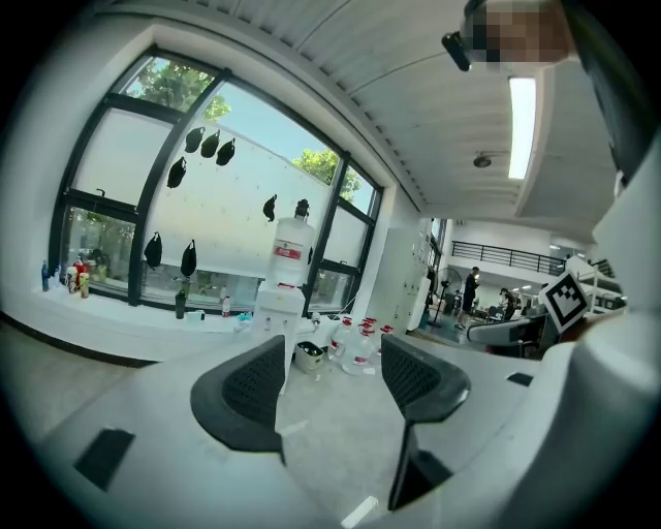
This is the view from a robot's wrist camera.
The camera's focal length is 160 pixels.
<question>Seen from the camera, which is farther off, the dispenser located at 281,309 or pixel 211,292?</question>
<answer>Pixel 211,292</answer>
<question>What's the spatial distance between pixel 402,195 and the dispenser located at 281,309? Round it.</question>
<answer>About 260 cm</answer>
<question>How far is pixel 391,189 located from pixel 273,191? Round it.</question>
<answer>About 189 cm</answer>
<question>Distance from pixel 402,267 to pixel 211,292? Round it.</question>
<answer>About 221 cm</answer>
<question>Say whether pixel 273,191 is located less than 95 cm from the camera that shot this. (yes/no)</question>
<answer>No</answer>
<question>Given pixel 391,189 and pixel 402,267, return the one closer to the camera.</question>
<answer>Pixel 402,267</answer>
